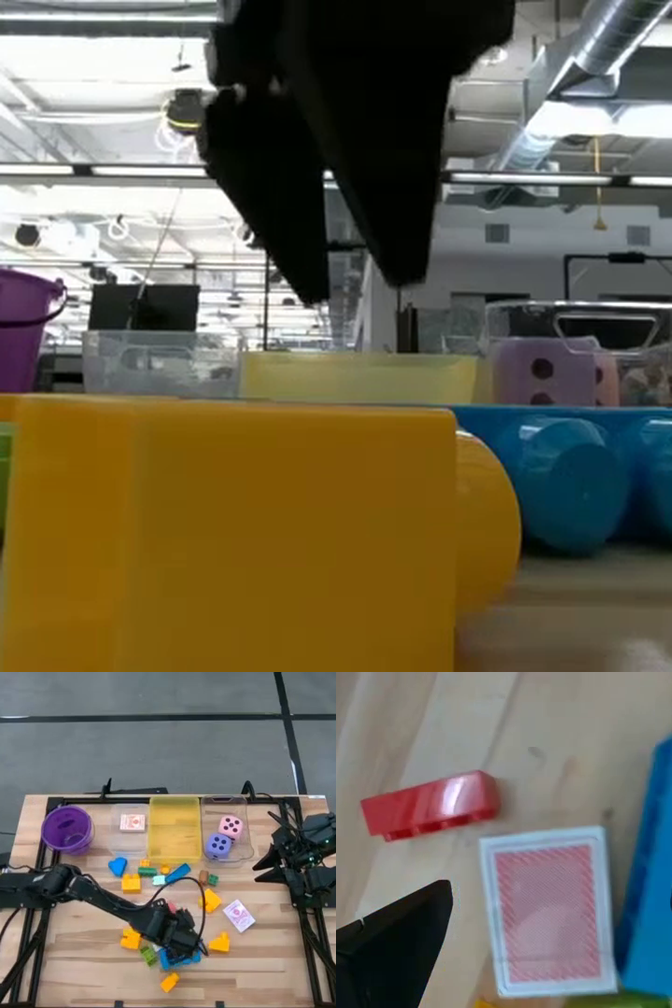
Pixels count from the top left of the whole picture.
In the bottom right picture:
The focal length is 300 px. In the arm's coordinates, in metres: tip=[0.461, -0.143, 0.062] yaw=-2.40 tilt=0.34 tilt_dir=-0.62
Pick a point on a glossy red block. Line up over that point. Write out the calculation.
Glossy red block: at (431, 806)
Spot straight below the gripper: (563, 877)
Offset right in the picture ≈ -0.066 m
Offset up in the picture ≈ 0.037 m
Picture right, in the arm's axes = (cos(yaw), sin(yaw)) = (cos(-2.40), sin(-2.40)) = (-0.737, -0.675)
Picture up, in the arm's axes = (-sin(yaw), cos(yaw)) = (0.675, -0.737)
Move = offset right * picture right + offset up * picture up = -0.066 * (-0.737, -0.675) + 0.037 * (0.675, -0.737) = (0.074, 0.017) m
New position = tip + move = (0.461, -0.143) + (0.074, 0.017) = (0.535, -0.126) m
Length of the move = sqrt(0.074^2 + 0.017^2) = 0.076 m
Lined up before the move (within 0.02 m)? 0.076 >= 0.02, so no
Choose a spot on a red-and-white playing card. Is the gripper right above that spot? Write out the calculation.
Red-and-white playing card: at (548, 909)
Spot straight below the gripper: (563, 877)
Offset right in the picture ≈ -0.008 m
Offset up in the picture ≈ -0.018 m
Picture right, in the arm's axes = (cos(yaw), sin(yaw)) = (cos(-2.40), sin(-2.40)) = (-0.737, -0.675)
Picture up, in the arm's axes = (-sin(yaw), cos(yaw)) = (0.675, -0.737)
Move = offset right * picture right + offset up * picture up = -0.008 * (-0.737, -0.675) + (-0.018) * (0.675, -0.737) = (-0.006, 0.019) m
New position = tip + move = (0.461, -0.143) + (-0.006, 0.019) = (0.455, -0.124) m
Length of the move = sqrt((-0.006)^2 + 0.019^2) = 0.01992 m
Lined up (within 0.02 m)? 0.01992 < 0.02, so yes
